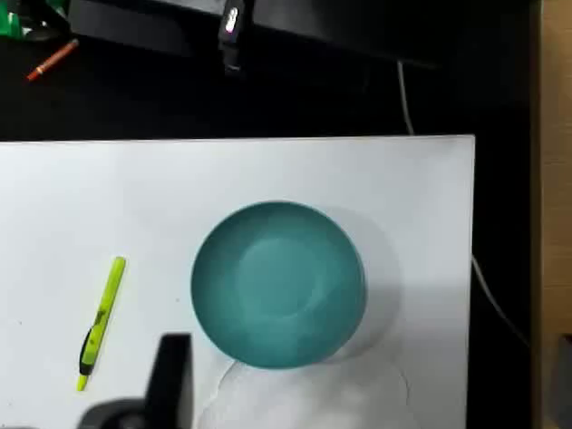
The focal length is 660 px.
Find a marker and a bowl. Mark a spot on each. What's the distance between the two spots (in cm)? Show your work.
Marker: pixel (92, 342), depth: about 73.2 cm
Bowl: pixel (277, 271), depth: about 73.1 cm
Gap across the image: about 21.9 cm
Depth gap = 73.2 - 73.1 = 0.1 cm
Straight-line distance = sqrt(gap across the image^2 + depth gap^2) = sqrt(21.9^2 + 0.1^2) = 21.9 cm
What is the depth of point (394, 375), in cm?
75.2
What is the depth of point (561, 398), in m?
0.155
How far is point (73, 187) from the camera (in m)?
0.708
